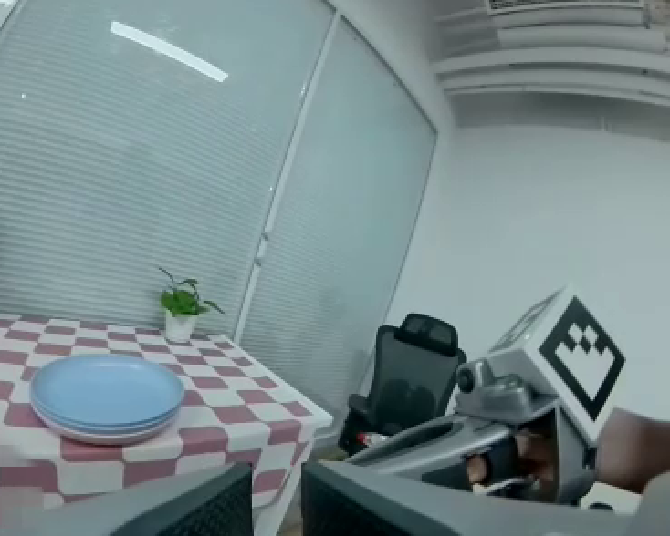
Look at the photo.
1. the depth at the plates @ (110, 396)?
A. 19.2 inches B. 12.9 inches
B.
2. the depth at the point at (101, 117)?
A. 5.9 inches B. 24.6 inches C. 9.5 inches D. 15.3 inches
B.
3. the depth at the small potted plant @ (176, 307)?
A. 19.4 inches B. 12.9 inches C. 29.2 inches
C.
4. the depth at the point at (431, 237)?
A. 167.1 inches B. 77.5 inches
B.
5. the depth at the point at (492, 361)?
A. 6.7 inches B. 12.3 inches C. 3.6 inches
A.
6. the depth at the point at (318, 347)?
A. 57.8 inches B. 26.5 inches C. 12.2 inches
A.
